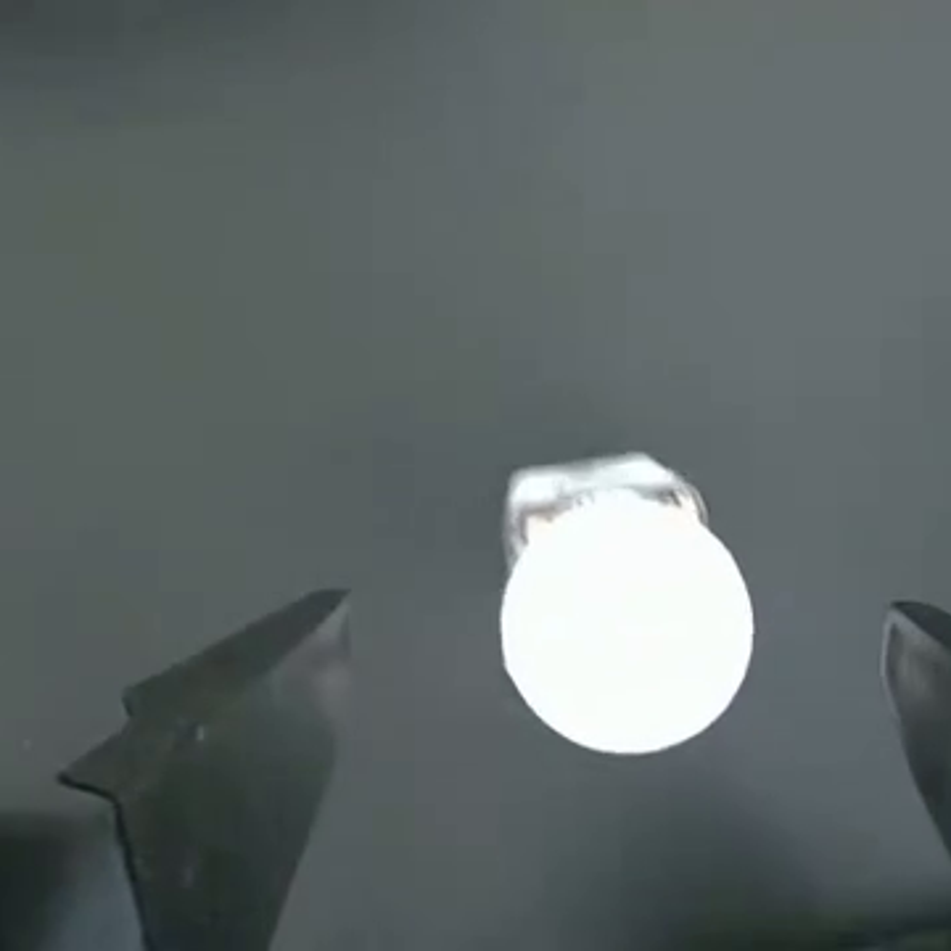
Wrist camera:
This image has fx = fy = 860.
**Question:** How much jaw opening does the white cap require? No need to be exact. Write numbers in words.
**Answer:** Forty-four millimetres

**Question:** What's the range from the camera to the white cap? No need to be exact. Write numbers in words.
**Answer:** One hundred fifty-one millimetres

